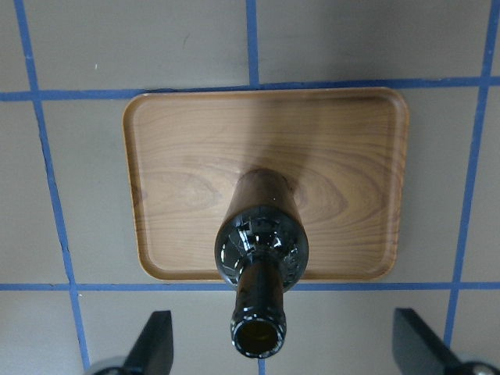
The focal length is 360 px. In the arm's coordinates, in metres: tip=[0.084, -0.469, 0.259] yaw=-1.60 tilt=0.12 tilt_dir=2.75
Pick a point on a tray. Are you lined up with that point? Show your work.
Tray: at (336, 141)
Going straight down, the gripper lands at: (276, 240)
Error right in the image ≈ 0.069 m
Error up in the image ≈ 0.053 m
Image right, in the arm's axes = (cos(yaw), sin(yaw)) = (cos(-1.60), sin(-1.60)) = (-0.029, -1.000)
Image up, in the arm's axes = (-sin(yaw), cos(yaw)) = (1.000, -0.029)
Move = error right × image right + error up × image up = 0.069 × (-0.029, -1.000) + 0.053 × (1.000, -0.029) = (0.051, -0.071) m
New position = tip + move = (0.084, -0.469) + (0.051, -0.071) = (0.135, -0.540) m
Length of the move = √(0.051² + (-0.071)²) = 0.087 m
Lined up (within 0.02 m)? 0.087 ≥ 0.02, so no
